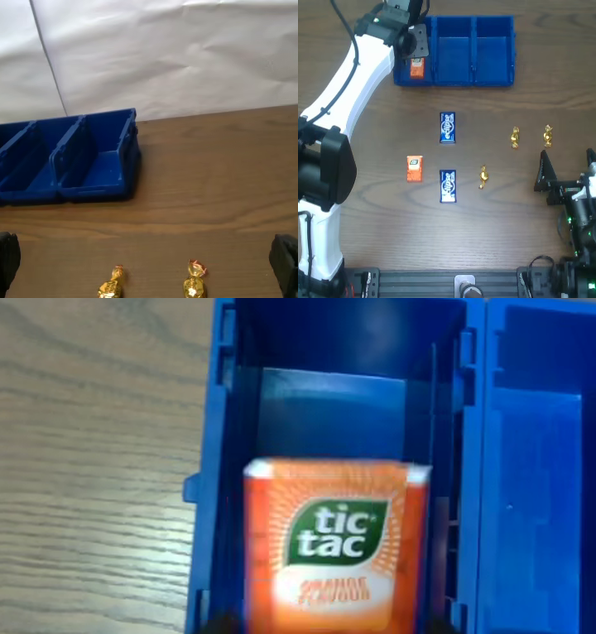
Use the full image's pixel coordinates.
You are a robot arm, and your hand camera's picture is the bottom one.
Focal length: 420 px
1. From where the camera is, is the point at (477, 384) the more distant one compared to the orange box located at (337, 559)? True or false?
true
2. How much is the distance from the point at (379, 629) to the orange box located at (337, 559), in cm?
roughly 1.8 cm
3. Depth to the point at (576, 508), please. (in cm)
roughly 21.6 cm
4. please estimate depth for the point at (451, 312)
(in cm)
roughly 15.9 cm
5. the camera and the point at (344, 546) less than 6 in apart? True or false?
true
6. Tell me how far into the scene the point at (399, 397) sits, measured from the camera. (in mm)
roughly 225 mm
